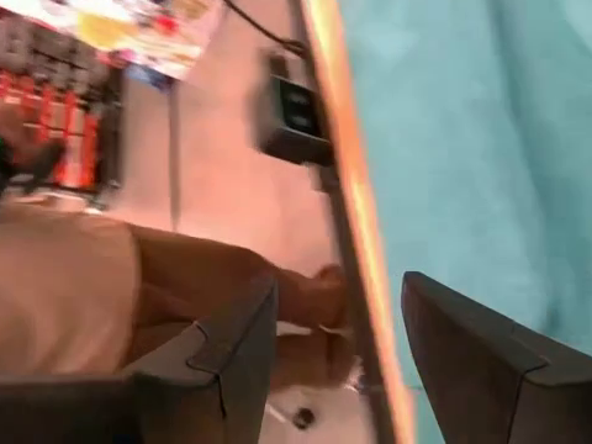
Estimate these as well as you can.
how far to strafe and how far to raise or lower to aim at the teal cloth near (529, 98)
(in mm)
Answer:
88 millimeters right; 46 millimeters up.
Suppose you drive the end effector forward by 200 millimeters. Would you still come up short of the teal cloth? (yes/no)
Answer:
No.
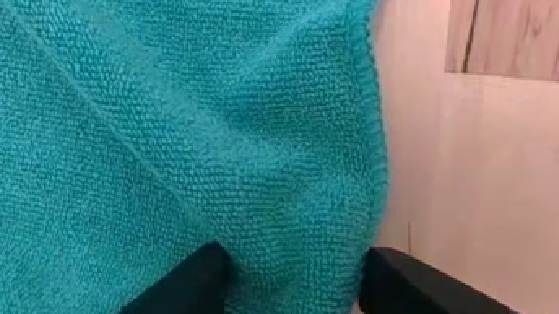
how far to strafe and how far to raise or lower to aim at the teal cloth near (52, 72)
(in mm)
Answer:
52 millimeters left; 39 millimeters up.
